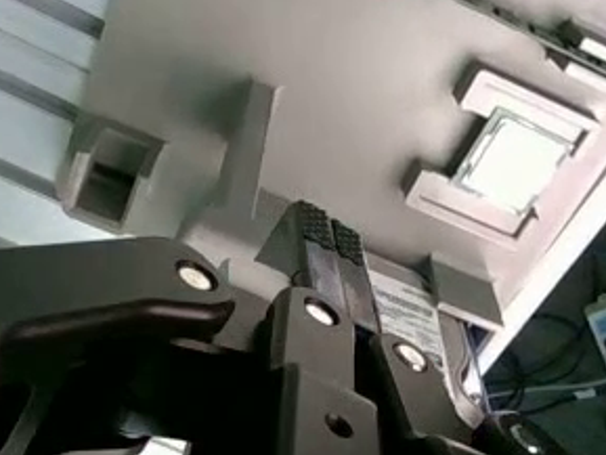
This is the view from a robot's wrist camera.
How much greater is the camera distance to the spot at [74, 179] than to the spot at [363, 326]? A rough figure will do. About 20 cm
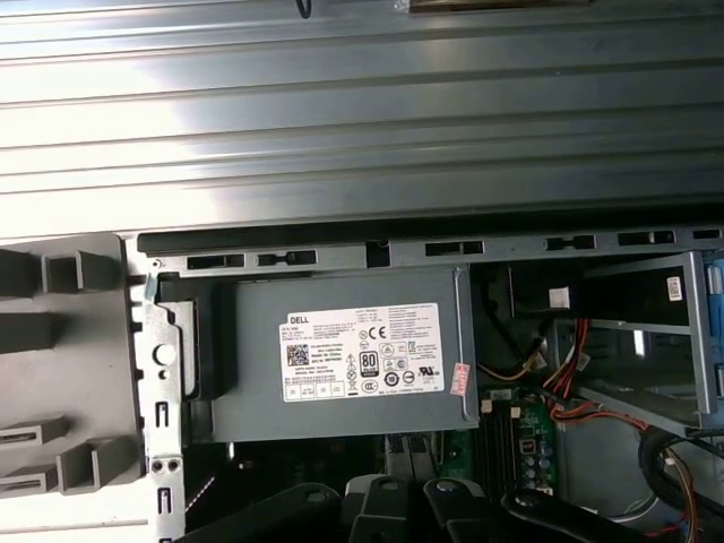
How much greater is the camera distance to the spot at [309, 144] than to the spot at [395, 401]? A rough figure will do. About 17 cm
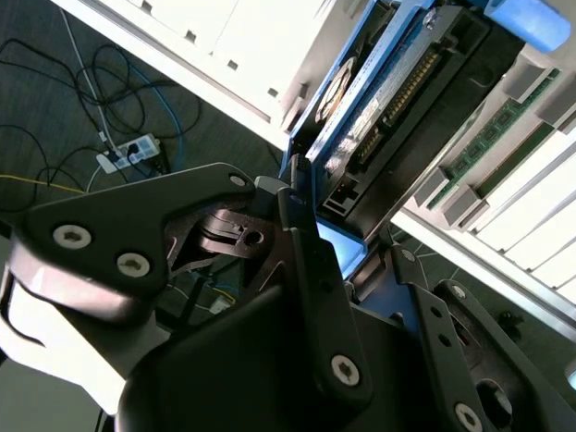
How much greater is the camera distance to the spot at [216, 230] than to the spot at [313, 362]? A rough figure will do. About 4 cm
